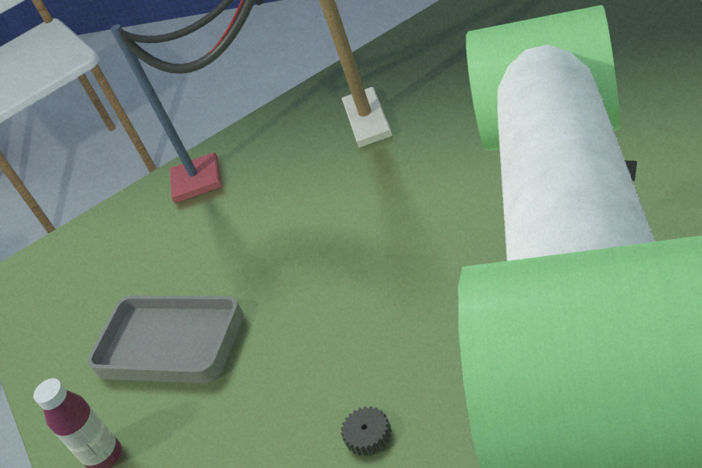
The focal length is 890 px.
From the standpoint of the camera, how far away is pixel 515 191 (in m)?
0.516

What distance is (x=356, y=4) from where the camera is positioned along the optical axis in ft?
11.063

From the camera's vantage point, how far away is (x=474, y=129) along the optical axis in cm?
122.1

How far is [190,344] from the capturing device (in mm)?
1078

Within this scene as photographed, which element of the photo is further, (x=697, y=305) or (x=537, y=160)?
(x=537, y=160)

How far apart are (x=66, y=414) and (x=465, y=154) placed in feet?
1.967

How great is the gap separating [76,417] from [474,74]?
1.788 ft

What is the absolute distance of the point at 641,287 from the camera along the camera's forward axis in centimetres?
35.8

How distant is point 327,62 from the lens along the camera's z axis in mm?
3140

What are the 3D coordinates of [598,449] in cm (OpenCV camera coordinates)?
(10.0, 8.7, 35.8)

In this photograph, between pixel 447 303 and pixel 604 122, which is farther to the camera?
pixel 447 303

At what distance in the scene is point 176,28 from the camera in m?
3.652

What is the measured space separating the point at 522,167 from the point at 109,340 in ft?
2.411

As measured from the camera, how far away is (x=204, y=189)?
128.4cm

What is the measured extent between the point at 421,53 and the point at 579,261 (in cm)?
104.8

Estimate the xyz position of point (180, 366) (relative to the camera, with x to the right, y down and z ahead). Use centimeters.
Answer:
(-20.3, 15.8, 105.7)

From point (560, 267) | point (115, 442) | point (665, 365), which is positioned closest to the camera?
point (665, 365)
